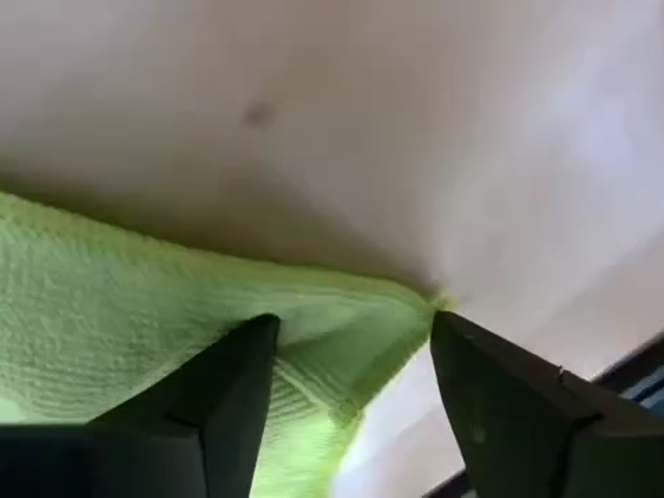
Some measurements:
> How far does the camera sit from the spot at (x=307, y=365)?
It's 0.111m away.
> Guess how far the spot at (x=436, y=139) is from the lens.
0.082m, roughly.
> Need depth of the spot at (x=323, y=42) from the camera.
It's about 0.069m away.
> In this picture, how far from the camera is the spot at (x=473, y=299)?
Estimated at 0.109m.
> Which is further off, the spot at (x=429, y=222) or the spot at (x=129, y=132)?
The spot at (x=429, y=222) is further.
